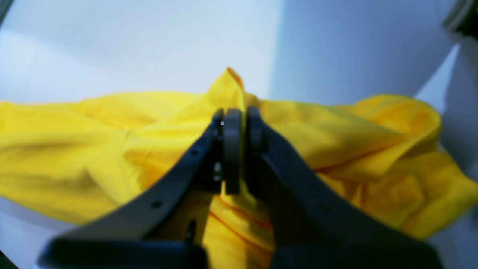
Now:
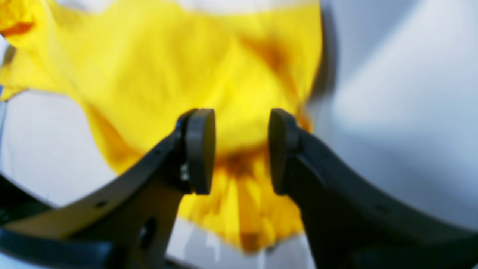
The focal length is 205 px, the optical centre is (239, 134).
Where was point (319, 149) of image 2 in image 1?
on the gripper
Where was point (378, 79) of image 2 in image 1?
hidden
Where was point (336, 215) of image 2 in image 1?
on the gripper
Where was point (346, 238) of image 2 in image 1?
on the gripper
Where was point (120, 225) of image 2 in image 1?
on the gripper
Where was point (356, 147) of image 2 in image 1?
hidden
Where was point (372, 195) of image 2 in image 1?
on the gripper
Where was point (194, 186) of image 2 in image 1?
on the gripper
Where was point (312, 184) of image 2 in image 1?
on the gripper
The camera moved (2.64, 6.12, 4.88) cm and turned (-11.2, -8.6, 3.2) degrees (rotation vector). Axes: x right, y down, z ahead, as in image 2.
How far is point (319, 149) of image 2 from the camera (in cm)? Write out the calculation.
In image 1: it moves with the camera, so can't triangulate
Estimated depth ~ 8.1 cm
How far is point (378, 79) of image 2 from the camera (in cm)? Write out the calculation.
In image 1: hidden, so can't triangulate
Estimated depth ~ 16.0 cm
